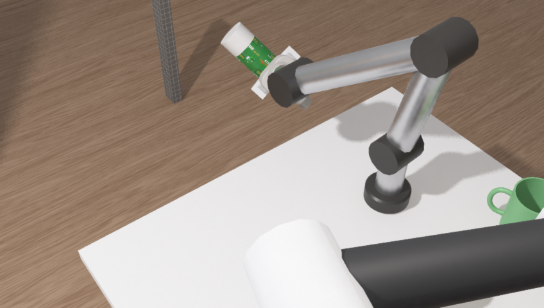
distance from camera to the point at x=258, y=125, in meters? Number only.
2.25

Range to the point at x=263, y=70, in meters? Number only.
1.23

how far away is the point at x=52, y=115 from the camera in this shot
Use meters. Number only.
2.28

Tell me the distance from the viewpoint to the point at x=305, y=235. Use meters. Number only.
0.57

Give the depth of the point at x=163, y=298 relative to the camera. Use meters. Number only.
1.03

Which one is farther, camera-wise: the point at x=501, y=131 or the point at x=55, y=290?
point at x=501, y=131

